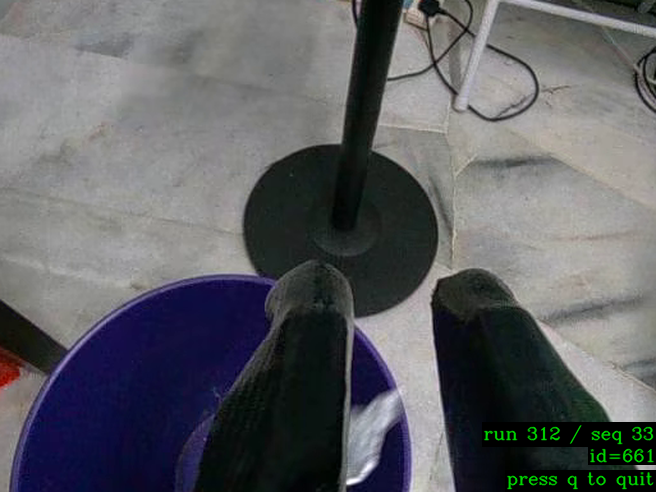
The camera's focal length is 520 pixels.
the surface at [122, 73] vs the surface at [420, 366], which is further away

The surface at [122, 73].

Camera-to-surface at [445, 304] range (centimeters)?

Roughly 8.9cm.

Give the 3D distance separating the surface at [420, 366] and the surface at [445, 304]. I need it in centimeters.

Roughly 64.5cm.

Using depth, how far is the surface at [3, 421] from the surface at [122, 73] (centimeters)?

Roughly 56.4cm.

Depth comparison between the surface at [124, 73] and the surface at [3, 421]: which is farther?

The surface at [124, 73].

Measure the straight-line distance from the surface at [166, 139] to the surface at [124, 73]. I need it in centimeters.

Roughly 15.5cm.

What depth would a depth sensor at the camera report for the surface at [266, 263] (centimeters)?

Roughly 74.0cm.

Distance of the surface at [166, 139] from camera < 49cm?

No.

